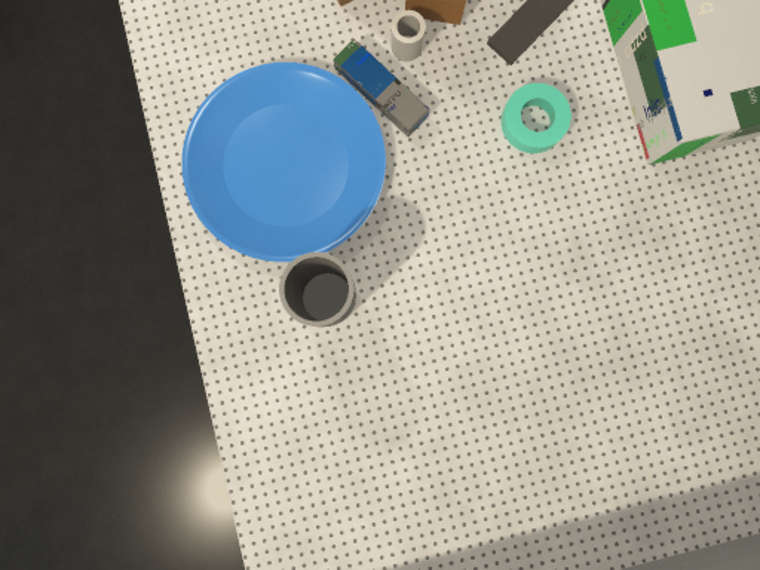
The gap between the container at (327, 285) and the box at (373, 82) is 142 mm.
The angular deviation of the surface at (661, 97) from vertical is 1 deg.
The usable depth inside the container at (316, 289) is 100 mm.
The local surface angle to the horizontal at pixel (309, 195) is 0 deg.
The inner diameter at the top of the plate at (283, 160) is 180 mm.
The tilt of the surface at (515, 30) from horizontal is 0 deg.
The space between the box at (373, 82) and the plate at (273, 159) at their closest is 6 mm.
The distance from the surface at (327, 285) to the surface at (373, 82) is 192 mm.
